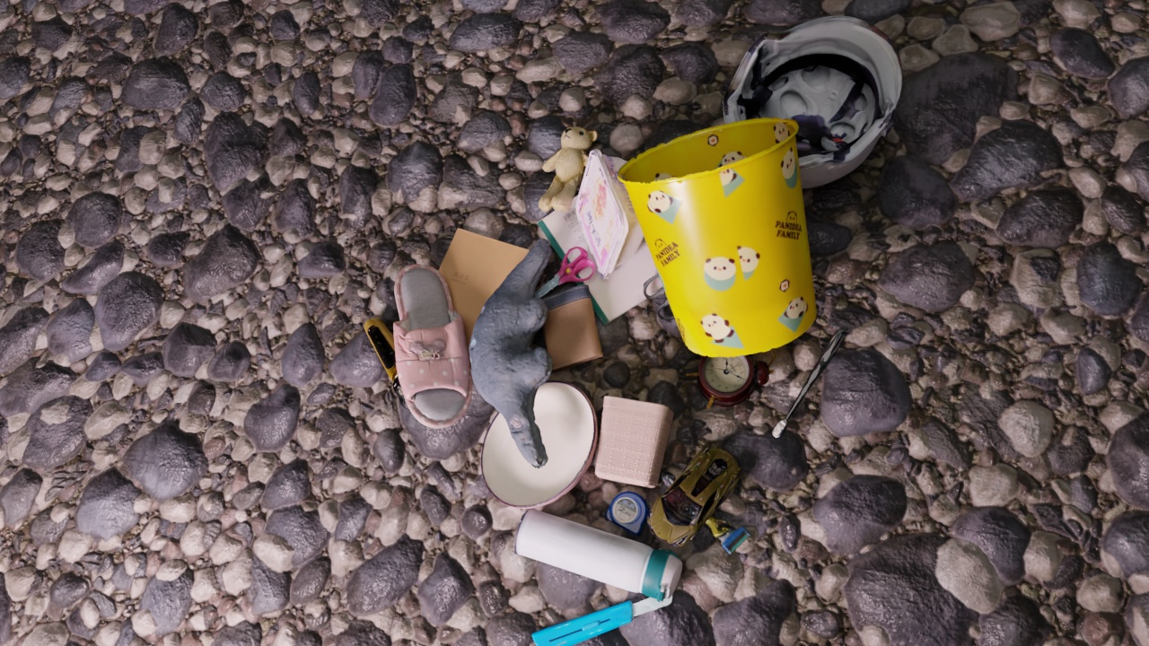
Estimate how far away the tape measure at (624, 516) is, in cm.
114.5
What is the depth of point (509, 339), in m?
1.150
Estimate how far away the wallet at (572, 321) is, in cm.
123.1
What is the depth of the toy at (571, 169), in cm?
129.4
